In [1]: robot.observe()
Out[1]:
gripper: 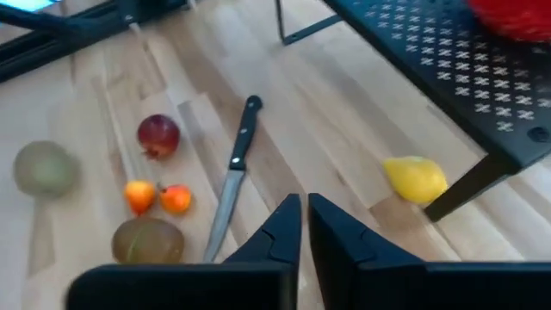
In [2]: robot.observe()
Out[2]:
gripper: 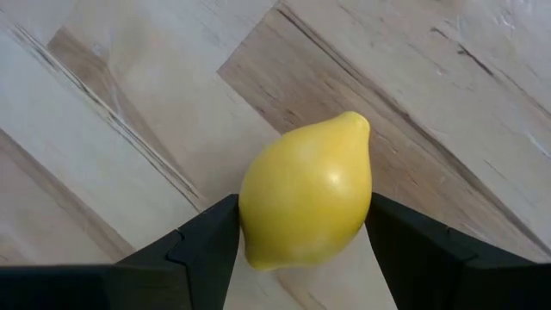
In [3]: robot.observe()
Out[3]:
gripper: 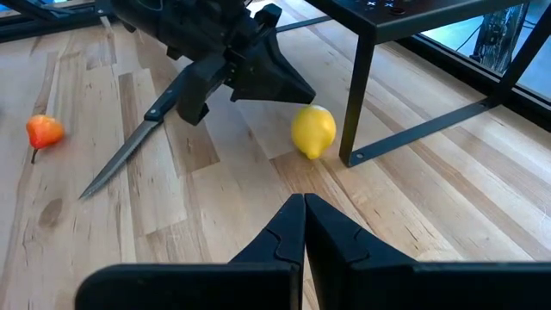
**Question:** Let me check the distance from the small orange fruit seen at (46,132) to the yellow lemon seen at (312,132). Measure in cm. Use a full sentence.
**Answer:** The 3D distance between the small orange fruit seen at (46,132) and the yellow lemon seen at (312,132) comes to 27.8 cm.

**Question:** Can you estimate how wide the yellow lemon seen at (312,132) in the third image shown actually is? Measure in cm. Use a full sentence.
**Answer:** Measured across, the yellow lemon seen at (312,132) in the third image shown comes to 4.6 cm.

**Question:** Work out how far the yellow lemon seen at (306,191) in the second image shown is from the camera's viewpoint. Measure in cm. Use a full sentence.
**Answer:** The range from the camera to the yellow lemon seen at (306,191) in the second image shown is 8.8 cm.

